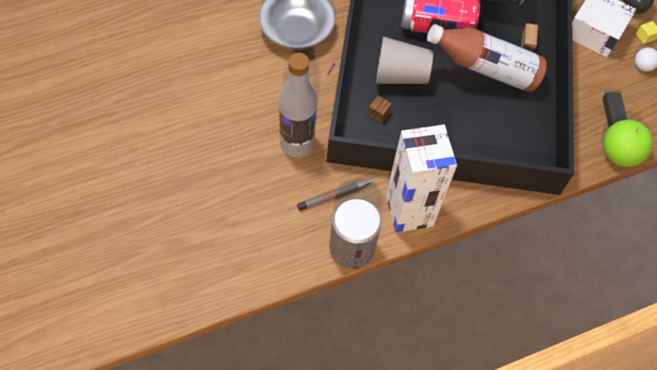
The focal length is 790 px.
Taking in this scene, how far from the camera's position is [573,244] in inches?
87.73

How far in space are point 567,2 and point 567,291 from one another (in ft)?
3.194

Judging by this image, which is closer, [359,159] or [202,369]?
[359,159]

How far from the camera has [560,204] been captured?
7.497 feet

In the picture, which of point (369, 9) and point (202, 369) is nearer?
point (369, 9)

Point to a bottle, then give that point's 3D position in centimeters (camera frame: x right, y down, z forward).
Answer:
[297,109], at (-4.8, -11.7, 122.6)

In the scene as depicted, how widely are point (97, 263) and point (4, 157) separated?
259mm

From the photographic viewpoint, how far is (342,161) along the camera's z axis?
134.1cm

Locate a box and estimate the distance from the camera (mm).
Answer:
(601, 24), 1447 mm

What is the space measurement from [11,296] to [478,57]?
0.848 m

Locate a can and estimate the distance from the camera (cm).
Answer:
(354, 233), 117.2 cm

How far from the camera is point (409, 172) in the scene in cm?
113.4

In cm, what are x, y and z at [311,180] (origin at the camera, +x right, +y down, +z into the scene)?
(-2.9, -0.8, 133.4)

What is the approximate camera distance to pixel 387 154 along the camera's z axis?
130.1 centimetres

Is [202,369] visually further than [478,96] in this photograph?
Yes

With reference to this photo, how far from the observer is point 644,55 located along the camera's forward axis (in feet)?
4.730

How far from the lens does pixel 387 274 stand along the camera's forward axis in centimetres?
215.9

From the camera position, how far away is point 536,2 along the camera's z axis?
1.535 metres

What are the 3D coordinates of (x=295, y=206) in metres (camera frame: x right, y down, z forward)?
(-0.054, 0.036, 1.310)

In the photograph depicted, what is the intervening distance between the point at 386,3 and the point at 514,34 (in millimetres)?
250
